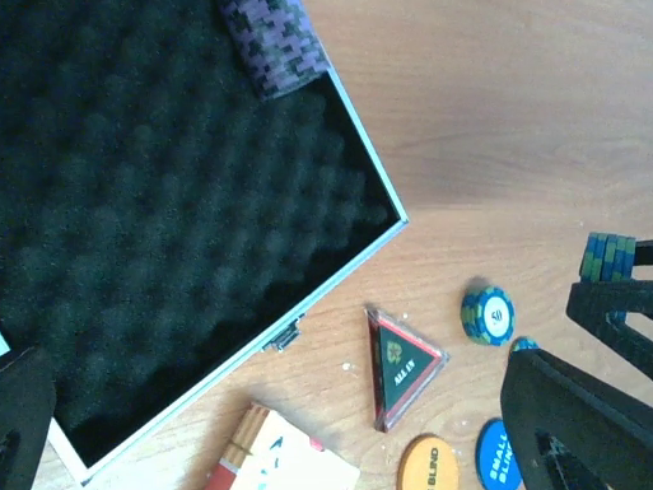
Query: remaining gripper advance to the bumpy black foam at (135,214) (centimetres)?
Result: Around 12.3 centimetres.
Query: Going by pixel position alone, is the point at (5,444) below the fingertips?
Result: Yes.
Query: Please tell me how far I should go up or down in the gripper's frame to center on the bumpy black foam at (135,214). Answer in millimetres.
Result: Down: 26 millimetres.
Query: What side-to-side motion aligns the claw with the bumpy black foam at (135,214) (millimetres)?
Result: Left: 62 millimetres.
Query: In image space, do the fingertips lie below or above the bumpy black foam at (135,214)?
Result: Below.
